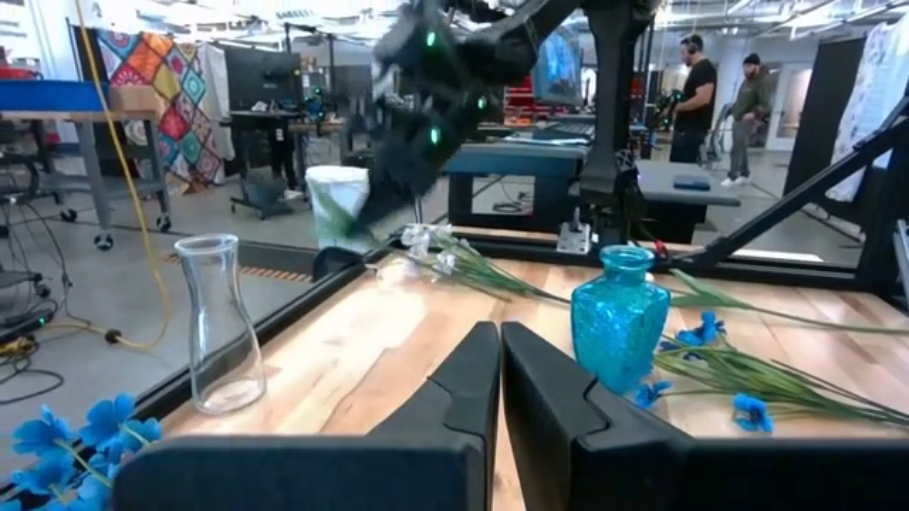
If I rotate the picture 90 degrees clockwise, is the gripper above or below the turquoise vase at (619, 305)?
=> above
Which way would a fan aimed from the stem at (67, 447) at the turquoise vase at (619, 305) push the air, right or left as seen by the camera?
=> right
